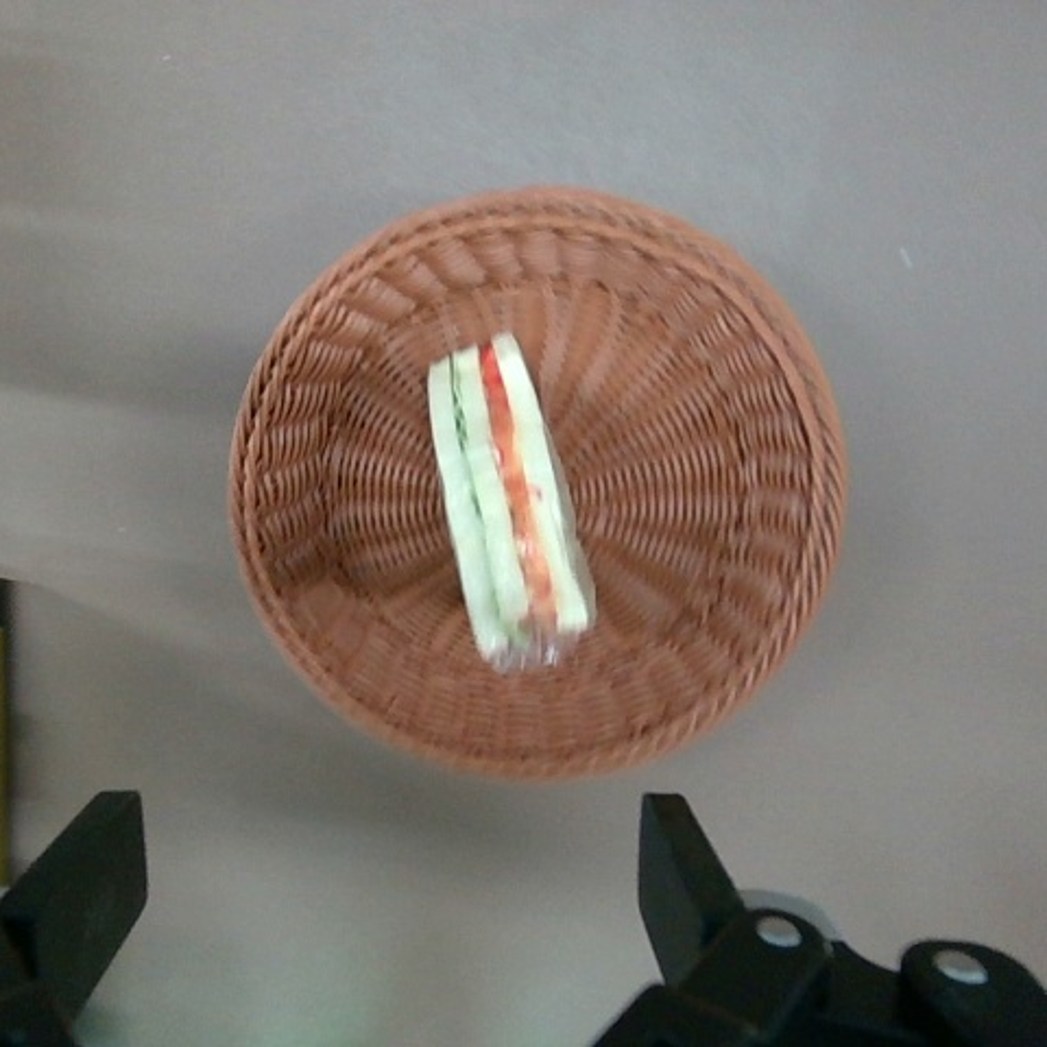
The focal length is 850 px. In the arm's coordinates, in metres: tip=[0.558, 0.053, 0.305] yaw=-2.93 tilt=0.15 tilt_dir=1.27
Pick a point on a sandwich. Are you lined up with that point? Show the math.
Sandwich: pixel (507, 502)
Spot straight below the gripper: (466, 511)
Offset right in the image ≈ 0.017 m
Offset up in the image ≈ 0.004 m
Image right, in the arm's axes = (cos(yaw), sin(yaw)) = (cos(-2.93), sin(-2.93)) = (-0.978, -0.210)
Image up, in the arm's axes = (-sin(yaw), cos(yaw)) = (0.210, -0.978)
Move = offset right × image right + offset up × image up = 0.017 × (-0.978, -0.210) + 0.004 × (0.210, -0.978) = (-0.016, -0.007) m
Goal = tip + move = (0.558, 0.053) + (-0.016, -0.007) = (0.542, 0.046) m
Length of the move = √((-0.016)² + (-0.007)²) = 0.017 m
Lined up (within 0.02 m)? 0.017 < 0.02, so yes
